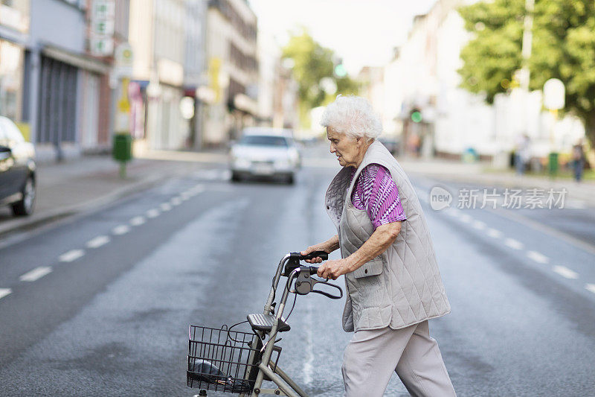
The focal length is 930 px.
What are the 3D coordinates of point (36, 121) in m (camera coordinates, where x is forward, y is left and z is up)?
(28.78, 8.07, 2.37)

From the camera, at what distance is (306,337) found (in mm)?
7090

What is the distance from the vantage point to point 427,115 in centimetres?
6731

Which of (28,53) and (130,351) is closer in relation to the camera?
(130,351)

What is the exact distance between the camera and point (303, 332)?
7262 millimetres

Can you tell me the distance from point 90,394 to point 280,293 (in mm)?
3674

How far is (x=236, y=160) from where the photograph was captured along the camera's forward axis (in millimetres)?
26844

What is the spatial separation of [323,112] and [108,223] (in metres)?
11.4

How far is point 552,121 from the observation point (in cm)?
3303

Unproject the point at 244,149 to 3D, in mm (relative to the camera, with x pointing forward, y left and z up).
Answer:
(27328, 1563, 1442)

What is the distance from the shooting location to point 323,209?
18953 millimetres

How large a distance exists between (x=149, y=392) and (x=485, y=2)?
33.8m

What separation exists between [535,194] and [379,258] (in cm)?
2387

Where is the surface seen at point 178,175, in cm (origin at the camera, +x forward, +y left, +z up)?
(2931, 376, 73)

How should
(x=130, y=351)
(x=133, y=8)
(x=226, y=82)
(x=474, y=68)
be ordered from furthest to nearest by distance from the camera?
(x=226, y=82) > (x=133, y=8) > (x=474, y=68) > (x=130, y=351)

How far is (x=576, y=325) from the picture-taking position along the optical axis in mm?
7797

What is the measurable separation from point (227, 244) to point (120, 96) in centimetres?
2883

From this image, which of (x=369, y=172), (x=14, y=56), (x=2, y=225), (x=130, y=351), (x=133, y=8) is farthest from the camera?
(x=133, y=8)

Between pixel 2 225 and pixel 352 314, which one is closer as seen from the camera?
pixel 352 314

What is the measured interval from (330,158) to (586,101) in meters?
28.1

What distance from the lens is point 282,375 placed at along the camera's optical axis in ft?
13.2

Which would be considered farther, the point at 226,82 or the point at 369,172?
the point at 226,82

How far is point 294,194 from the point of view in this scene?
23.9m
